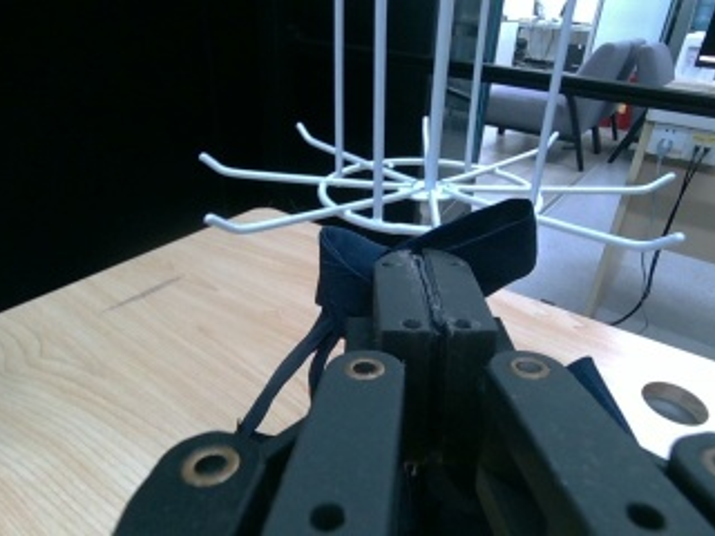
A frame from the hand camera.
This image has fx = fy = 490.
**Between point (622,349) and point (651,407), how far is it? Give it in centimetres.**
Roughly 7 centimetres

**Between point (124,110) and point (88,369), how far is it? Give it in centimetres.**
Roughly 81 centimetres

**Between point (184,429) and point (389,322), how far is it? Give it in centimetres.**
Roughly 32 centimetres

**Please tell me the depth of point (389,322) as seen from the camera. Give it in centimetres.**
Roughly 8 centimetres

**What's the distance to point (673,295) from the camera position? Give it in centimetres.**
Roughly 176 centimetres

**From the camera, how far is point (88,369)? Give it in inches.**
Roughly 16 inches

